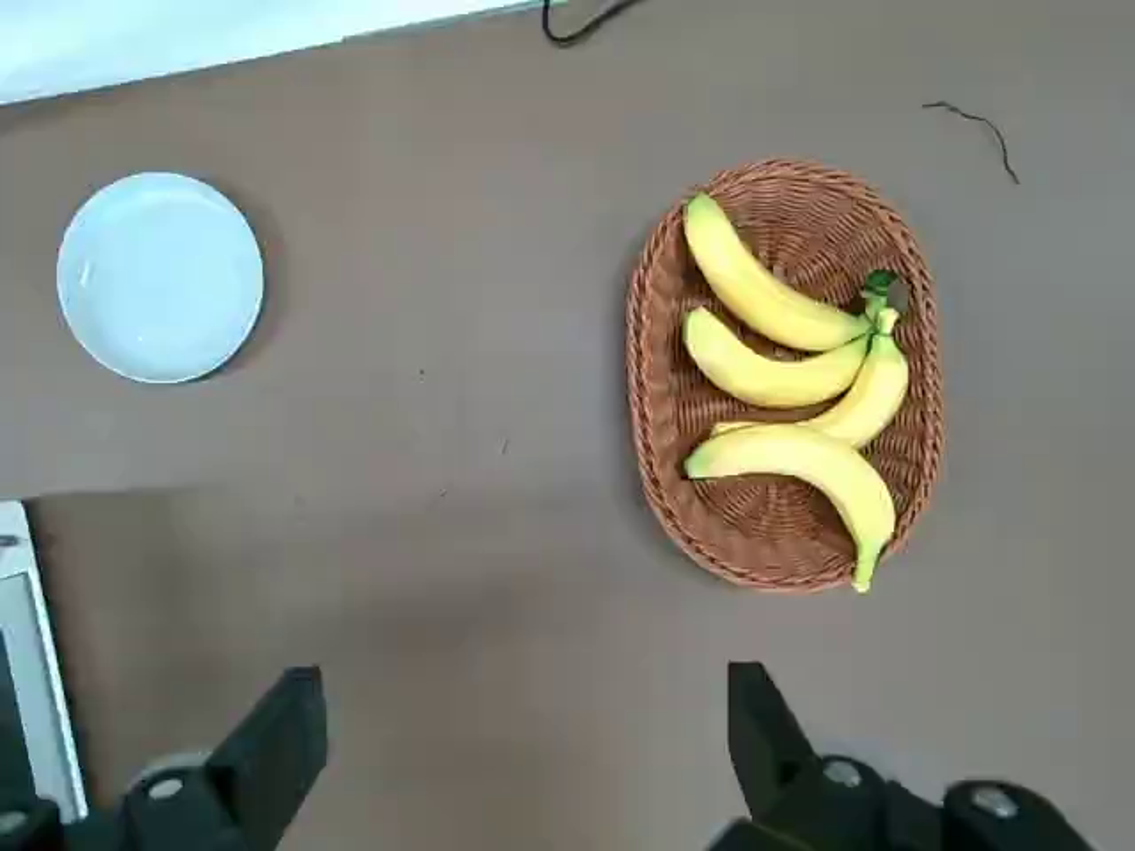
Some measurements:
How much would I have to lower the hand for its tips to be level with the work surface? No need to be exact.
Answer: 46 centimetres
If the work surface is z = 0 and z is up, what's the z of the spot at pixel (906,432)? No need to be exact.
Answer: 4 centimetres
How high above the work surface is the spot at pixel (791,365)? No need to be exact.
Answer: 4 centimetres
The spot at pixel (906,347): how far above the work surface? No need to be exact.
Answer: 5 centimetres
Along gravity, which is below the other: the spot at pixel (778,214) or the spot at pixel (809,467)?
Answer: the spot at pixel (778,214)
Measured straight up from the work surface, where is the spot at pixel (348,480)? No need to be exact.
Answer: 0 centimetres
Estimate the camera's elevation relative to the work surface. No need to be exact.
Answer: 61 centimetres
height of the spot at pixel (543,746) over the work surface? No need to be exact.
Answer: 0 centimetres
